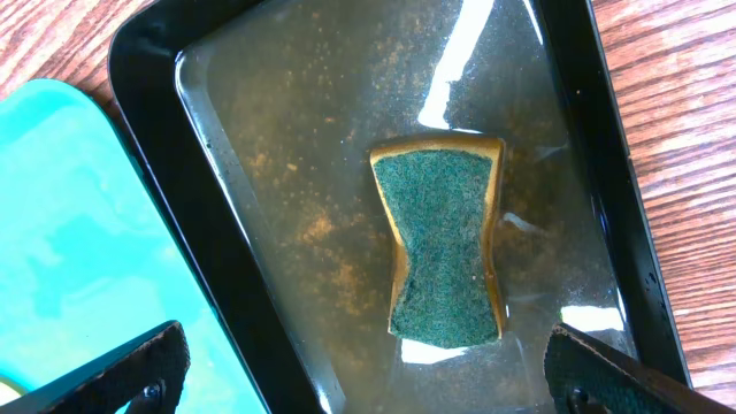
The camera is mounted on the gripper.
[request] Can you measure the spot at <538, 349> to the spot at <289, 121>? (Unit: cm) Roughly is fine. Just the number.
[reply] 17
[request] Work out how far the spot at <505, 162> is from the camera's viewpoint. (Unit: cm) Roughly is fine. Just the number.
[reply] 17
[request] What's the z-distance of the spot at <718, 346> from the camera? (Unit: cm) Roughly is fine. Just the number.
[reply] 17
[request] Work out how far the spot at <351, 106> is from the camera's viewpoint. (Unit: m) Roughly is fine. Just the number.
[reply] 0.18
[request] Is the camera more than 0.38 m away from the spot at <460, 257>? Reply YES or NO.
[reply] NO
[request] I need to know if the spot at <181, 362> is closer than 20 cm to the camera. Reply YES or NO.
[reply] YES
